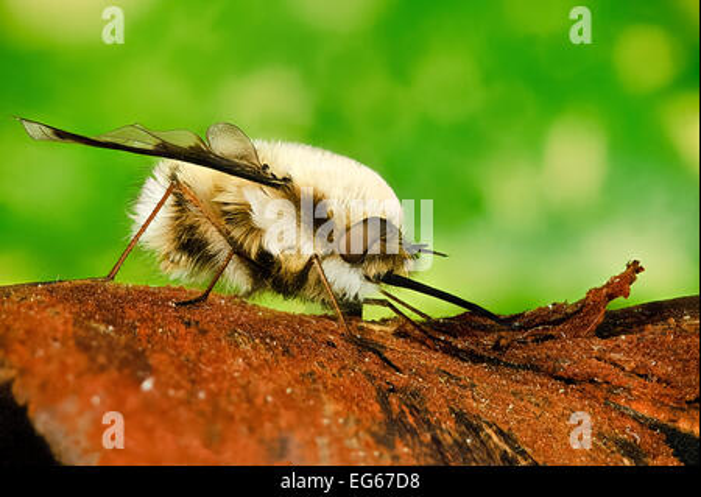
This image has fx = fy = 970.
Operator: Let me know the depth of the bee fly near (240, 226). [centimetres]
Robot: About 3.7 centimetres.
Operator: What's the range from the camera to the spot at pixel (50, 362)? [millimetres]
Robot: Somewhere near 26 millimetres.
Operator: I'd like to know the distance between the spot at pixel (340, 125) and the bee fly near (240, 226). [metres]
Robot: Around 0.015 metres.
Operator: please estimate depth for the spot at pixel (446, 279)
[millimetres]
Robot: Maybe 49 millimetres.
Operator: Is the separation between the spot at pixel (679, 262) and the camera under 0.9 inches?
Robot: no
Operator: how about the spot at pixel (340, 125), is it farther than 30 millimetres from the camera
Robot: yes
